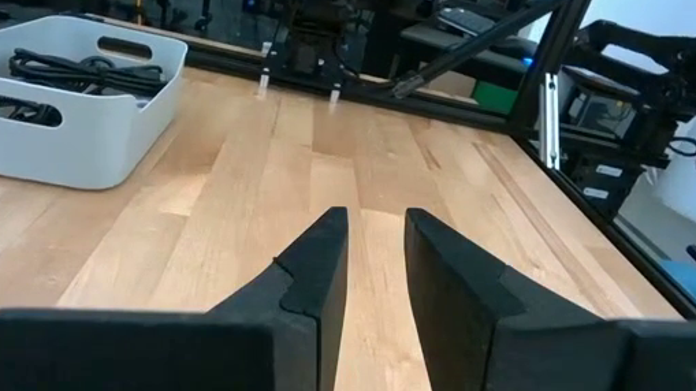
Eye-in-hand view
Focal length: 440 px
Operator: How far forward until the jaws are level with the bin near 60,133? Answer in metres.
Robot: Approx. 0.210m.
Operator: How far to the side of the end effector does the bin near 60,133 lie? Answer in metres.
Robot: 0.213m to the left, more or less.
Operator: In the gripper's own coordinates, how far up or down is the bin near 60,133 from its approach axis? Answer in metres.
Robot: Shift 0.043m down.
